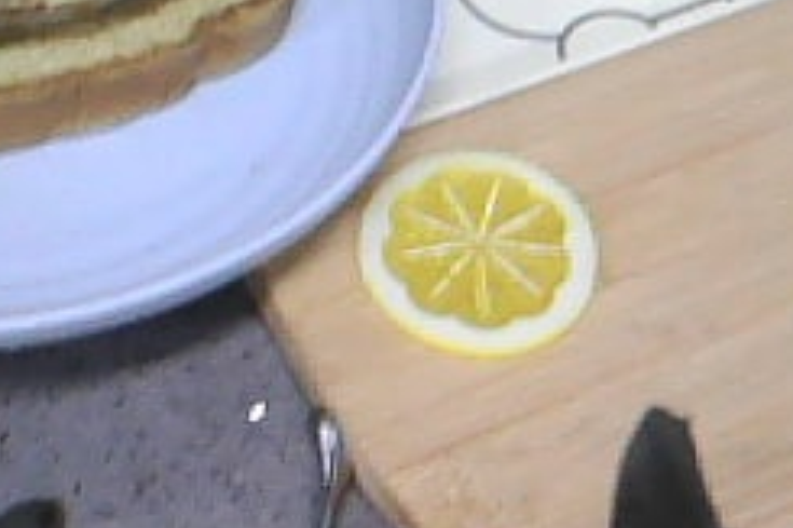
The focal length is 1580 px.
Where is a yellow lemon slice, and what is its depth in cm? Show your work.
Location: (477, 244)
Endpoints: (360, 254), (597, 254)
Span in pixels = 597 - 360 = 237 px
Real span ~ 5.6 cm
Distance from the camera = focal length * real span / span in pixels = 1580 * 5.6 / 237 = 37.3 cm
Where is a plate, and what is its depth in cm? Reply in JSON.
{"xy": [66, 238], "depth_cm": 36.8}
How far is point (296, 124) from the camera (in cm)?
39.2
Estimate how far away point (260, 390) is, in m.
0.37
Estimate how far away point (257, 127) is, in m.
0.39
